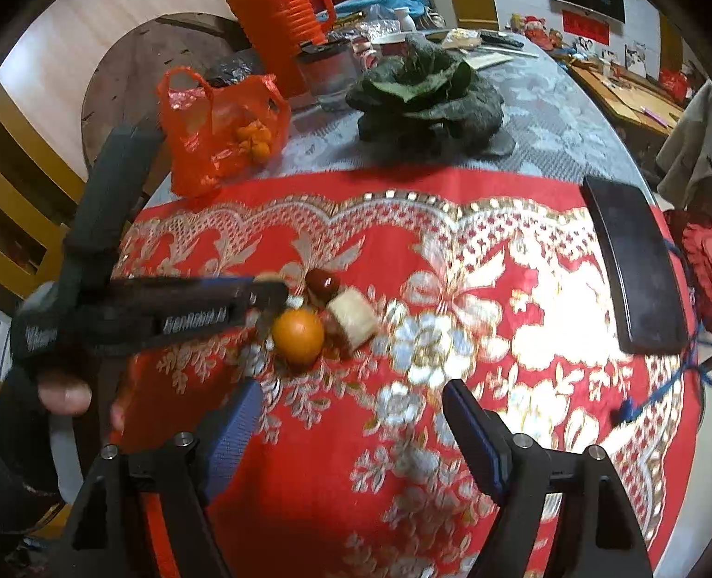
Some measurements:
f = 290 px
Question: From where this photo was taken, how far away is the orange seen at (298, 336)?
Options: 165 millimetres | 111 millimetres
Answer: 165 millimetres

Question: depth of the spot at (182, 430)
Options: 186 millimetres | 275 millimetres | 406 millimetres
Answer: 186 millimetres

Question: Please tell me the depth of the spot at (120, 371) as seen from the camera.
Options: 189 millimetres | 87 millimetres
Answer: 87 millimetres

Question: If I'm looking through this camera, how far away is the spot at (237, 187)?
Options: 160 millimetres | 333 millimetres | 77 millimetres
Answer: 333 millimetres

